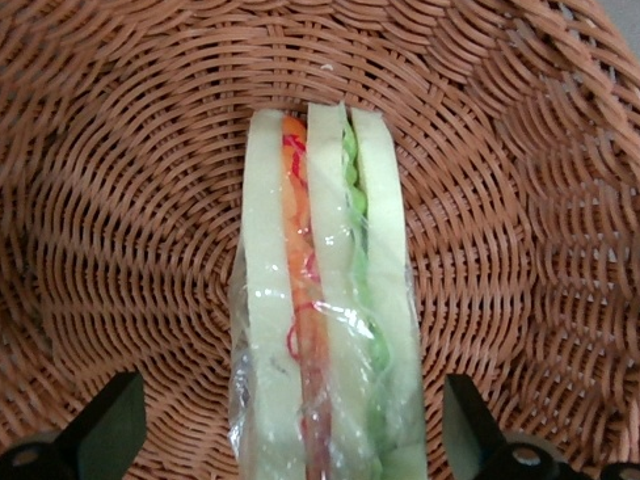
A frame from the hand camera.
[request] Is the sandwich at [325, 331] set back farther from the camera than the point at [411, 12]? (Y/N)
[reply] N
